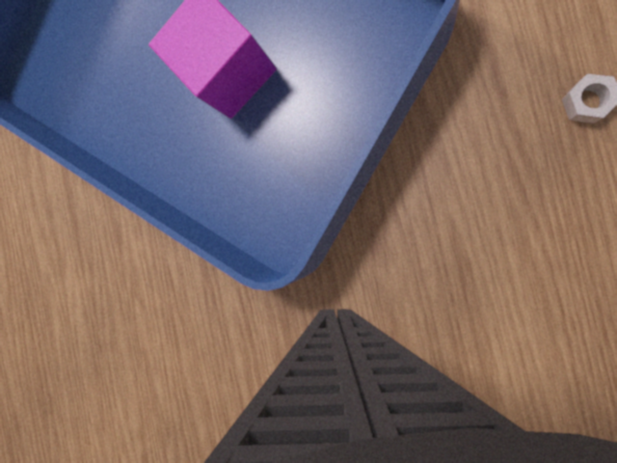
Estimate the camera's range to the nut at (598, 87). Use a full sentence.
In this image, the depth of the nut at (598, 87) is roughly 18.7 centimetres.
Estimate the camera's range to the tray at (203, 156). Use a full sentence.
In this image, the depth of the tray at (203, 156) is roughly 24.1 centimetres.
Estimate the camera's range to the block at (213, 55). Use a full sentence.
In this image, the depth of the block at (213, 55) is roughly 19.4 centimetres.
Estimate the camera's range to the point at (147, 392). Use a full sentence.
In this image, the depth of the point at (147, 392) is roughly 25.4 centimetres.
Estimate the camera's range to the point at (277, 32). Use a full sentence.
In this image, the depth of the point at (277, 32) is roughly 23.0 centimetres.
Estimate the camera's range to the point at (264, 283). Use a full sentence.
In this image, the depth of the point at (264, 283) is roughly 18.7 centimetres.
